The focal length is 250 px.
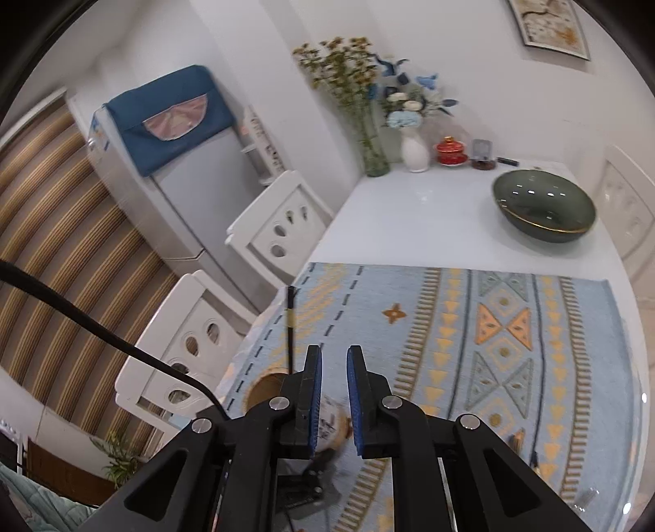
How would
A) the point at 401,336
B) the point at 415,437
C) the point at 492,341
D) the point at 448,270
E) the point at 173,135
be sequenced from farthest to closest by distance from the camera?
the point at 173,135 → the point at 448,270 → the point at 401,336 → the point at 492,341 → the point at 415,437

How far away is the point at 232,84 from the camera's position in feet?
2.724

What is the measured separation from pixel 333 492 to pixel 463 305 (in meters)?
0.361

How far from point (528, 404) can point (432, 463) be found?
322 millimetres

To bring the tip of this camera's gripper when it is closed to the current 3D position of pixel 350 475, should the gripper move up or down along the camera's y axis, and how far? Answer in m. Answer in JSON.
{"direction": "down", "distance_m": 0.215}

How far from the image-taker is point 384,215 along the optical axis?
67.0 centimetres

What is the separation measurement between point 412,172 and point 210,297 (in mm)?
770

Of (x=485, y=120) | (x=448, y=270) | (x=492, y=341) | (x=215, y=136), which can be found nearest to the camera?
(x=492, y=341)

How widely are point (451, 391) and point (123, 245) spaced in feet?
5.517

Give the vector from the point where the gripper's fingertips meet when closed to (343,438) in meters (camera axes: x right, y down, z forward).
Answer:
(0.020, 0.172, 0.181)

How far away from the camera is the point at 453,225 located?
1.763 ft

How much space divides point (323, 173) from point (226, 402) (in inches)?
31.23

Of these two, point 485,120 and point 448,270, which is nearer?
point 448,270

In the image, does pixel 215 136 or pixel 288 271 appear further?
pixel 215 136

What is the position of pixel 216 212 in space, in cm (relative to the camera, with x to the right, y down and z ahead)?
(-51.1, -35.6, 102.8)

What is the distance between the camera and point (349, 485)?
0.262 meters

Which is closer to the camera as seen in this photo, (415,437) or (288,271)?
(415,437)

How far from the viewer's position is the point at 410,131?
674mm

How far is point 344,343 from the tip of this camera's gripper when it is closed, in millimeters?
308

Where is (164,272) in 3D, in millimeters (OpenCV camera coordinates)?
(-1068, -116, 1384)

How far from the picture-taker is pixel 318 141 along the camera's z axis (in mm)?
758

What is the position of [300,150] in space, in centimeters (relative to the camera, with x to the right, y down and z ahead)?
(-10.3, -51.0, 81.5)

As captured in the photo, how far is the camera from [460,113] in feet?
2.007

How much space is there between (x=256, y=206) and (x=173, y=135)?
0.619 meters

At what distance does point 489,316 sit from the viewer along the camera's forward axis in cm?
35.3

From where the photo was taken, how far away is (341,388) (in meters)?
0.373

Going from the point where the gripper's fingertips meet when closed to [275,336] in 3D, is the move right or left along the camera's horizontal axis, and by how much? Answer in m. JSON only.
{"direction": "left", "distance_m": 0.107}
